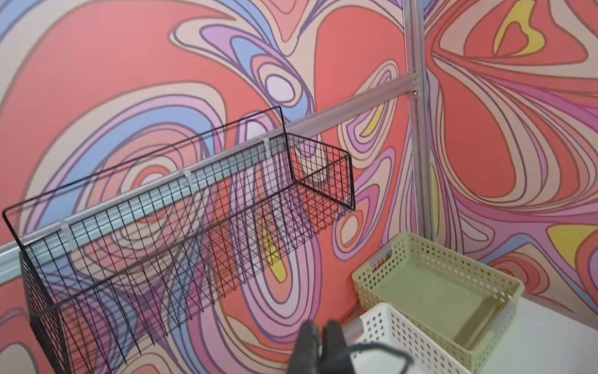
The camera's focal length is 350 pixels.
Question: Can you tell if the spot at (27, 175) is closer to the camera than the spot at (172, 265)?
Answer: yes

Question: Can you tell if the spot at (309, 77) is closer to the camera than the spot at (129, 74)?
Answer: no

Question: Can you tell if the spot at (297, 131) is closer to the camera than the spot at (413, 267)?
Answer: yes

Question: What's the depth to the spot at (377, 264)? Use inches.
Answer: ~34.0 inches

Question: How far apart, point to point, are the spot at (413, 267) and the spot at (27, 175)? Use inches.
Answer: ~32.0 inches

